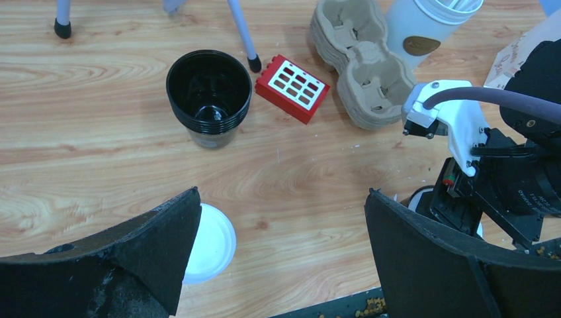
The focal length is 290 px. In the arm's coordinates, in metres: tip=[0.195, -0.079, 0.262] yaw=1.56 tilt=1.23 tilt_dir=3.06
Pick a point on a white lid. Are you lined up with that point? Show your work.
White lid: at (213, 251)
Going straight down, the gripper lands at: (247, 235)
Error right in the image ≈ -0.042 m
Error up in the image ≈ -0.023 m
Image right, in the arm's axes = (cos(yaw), sin(yaw)) = (cos(1.56), sin(1.56)) = (0.011, 1.000)
Image up, in the arm's axes = (-sin(yaw), cos(yaw)) = (-1.000, 0.011)
Move = error right * image right + error up * image up = -0.042 * (0.011, 1.000) + (-0.023) * (-1.000, 0.011) = (0.023, -0.042) m
Target = tip + move = (0.195, -0.079) + (0.023, -0.042) = (0.218, -0.121) m
Length of the move = sqrt(0.023^2 + (-0.042)^2) = 0.048 m
Lined up (within 0.02 m)? 0.048 >= 0.02, so no
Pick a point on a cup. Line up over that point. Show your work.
Cup: at (209, 89)
Going straight down, the gripper lands at: (247, 235)
Error right in the image ≈ -0.062 m
Error up in the image ≈ 0.172 m
Image right, in the arm's axes = (cos(yaw), sin(yaw)) = (cos(1.56), sin(1.56)) = (0.011, 1.000)
Image up, in the arm's axes = (-sin(yaw), cos(yaw)) = (-1.000, 0.011)
Move = error right * image right + error up * image up = -0.062 * (0.011, 1.000) + 0.172 * (-1.000, 0.011) = (-0.173, -0.060) m
Target = tip + move = (0.195, -0.079) + (-0.173, -0.060) = (0.022, -0.139) m
Length of the move = sqrt((-0.173)^2 + (-0.060)^2) = 0.183 m
Lined up before the move (within 0.02 m)? 0.183 >= 0.02, so no
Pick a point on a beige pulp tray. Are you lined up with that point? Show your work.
Beige pulp tray: at (376, 82)
Going straight down, the gripper lands at: (247, 235)
Error right in the image ≈ 0.190 m
Error up in the image ≈ 0.237 m
Image right, in the arm's axes = (cos(yaw), sin(yaw)) = (cos(1.56), sin(1.56)) = (0.011, 1.000)
Image up, in the arm's axes = (-sin(yaw), cos(yaw)) = (-1.000, 0.011)
Move = error right * image right + error up * image up = 0.190 * (0.011, 1.000) + 0.237 * (-1.000, 0.011) = (-0.235, 0.193) m
Target = tip + move = (0.195, -0.079) + (-0.235, 0.193) = (-0.040, 0.114) m
Length of the move = sqrt((-0.235)^2 + 0.193^2) = 0.304 m
Lined up (within 0.02 m)? 0.304 >= 0.02, so no
